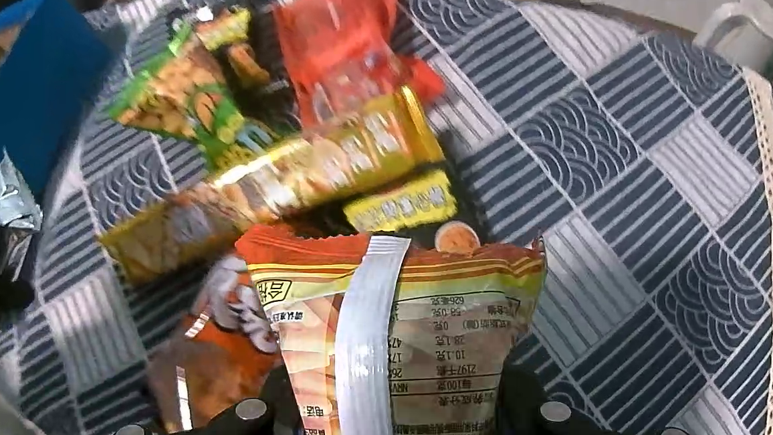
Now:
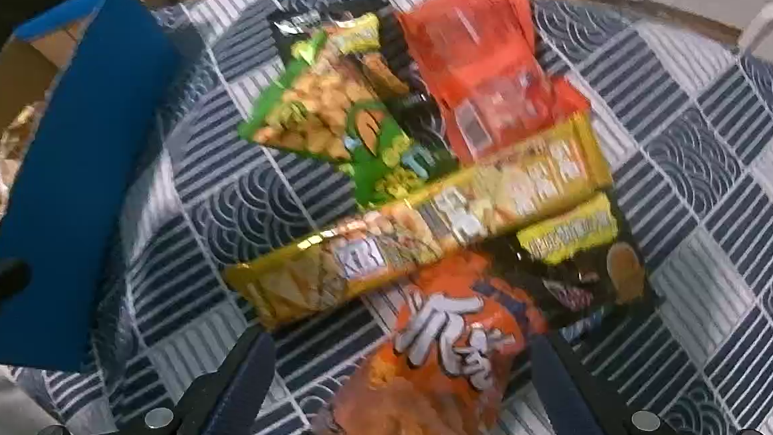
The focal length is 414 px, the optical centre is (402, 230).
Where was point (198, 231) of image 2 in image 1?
[92, 204]
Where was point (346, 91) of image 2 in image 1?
[192, 76]
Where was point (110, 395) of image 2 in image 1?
[19, 349]
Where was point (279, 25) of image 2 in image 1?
[172, 22]
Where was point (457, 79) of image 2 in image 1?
[314, 64]
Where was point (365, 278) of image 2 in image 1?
[196, 243]
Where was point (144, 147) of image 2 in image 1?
[68, 131]
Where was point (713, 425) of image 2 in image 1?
out of view
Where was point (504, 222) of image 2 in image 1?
[316, 194]
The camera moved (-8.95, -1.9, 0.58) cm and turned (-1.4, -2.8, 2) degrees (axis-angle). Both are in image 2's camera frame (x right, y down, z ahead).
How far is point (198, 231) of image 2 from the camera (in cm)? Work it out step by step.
Match in image 1: (92, 204)
Lens distortion: too large to triangulate
Estimated depth ~ 26.1 cm
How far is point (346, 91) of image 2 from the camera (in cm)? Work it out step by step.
Match in image 1: (192, 76)
Lens distortion: too large to triangulate
Estimated depth ~ 21.4 cm
